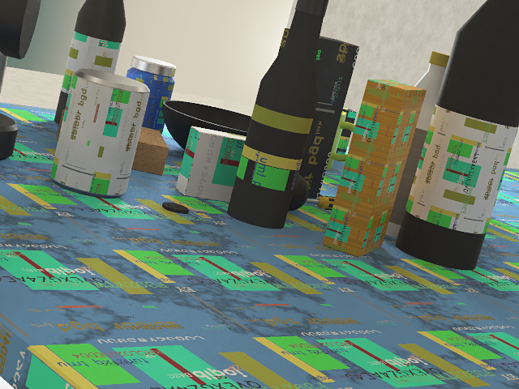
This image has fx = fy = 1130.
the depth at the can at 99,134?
41.3in
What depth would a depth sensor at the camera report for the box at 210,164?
46.3in
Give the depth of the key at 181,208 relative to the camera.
43.2in
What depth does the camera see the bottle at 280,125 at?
43.5in
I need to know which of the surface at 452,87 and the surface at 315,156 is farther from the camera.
the surface at 315,156
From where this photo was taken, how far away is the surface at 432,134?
45.9in
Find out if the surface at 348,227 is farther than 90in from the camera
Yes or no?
no
